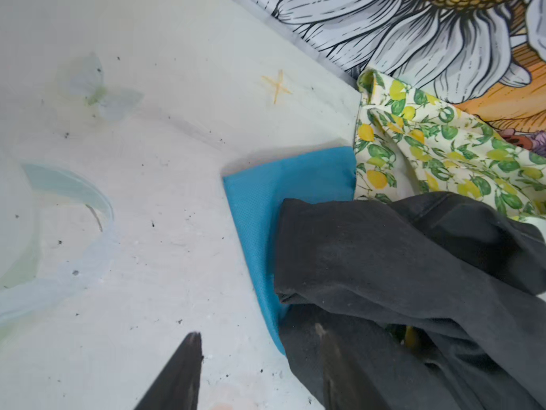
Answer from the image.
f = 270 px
| lens-to-cloth near x=263, y=198 distance | 22.1 cm |
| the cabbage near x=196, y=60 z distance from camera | not found |
| closest to lens, point x=315, y=311 or point x=275, y=159 | point x=315, y=311 |
